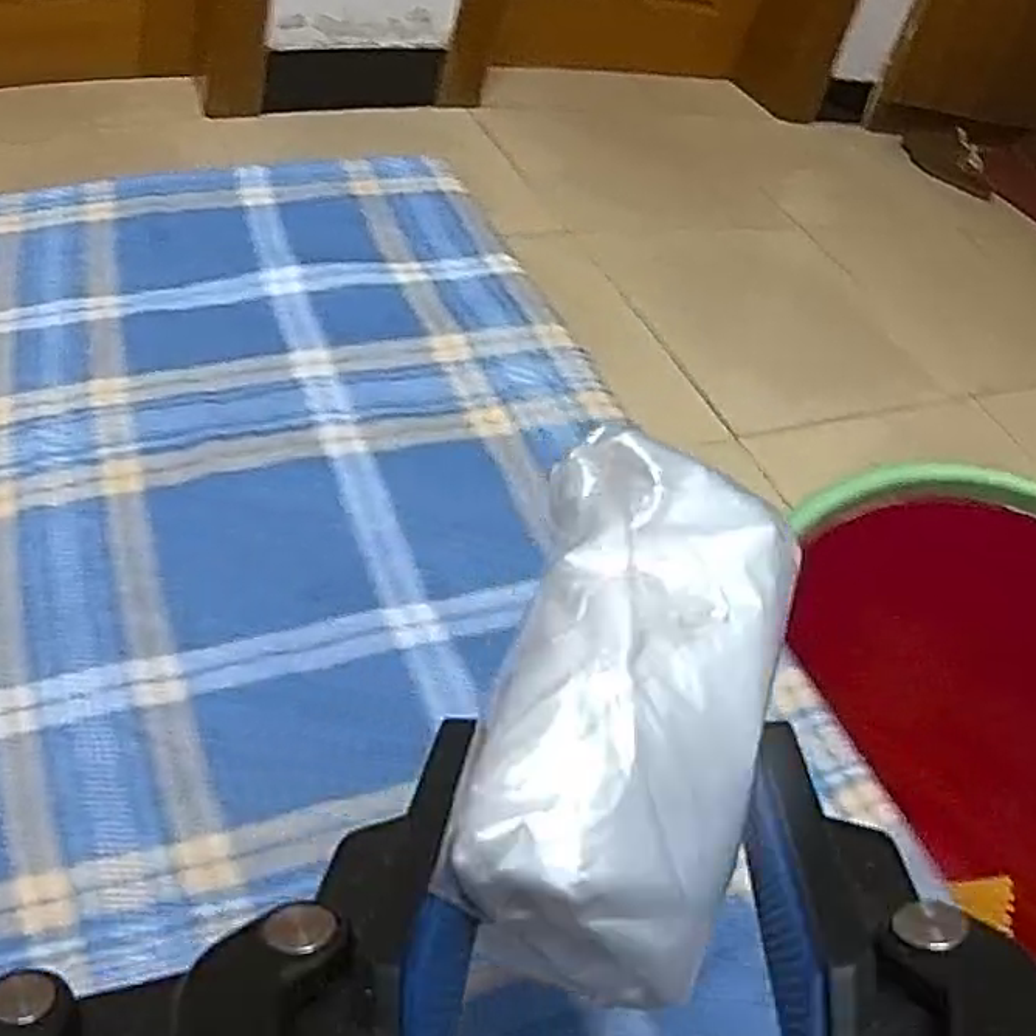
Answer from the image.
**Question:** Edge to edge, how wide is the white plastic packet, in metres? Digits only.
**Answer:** 0.031

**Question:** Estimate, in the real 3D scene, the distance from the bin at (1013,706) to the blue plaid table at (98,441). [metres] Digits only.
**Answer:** 0.405

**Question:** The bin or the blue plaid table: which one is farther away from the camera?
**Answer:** bin

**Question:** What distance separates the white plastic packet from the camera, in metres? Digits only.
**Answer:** 0.102

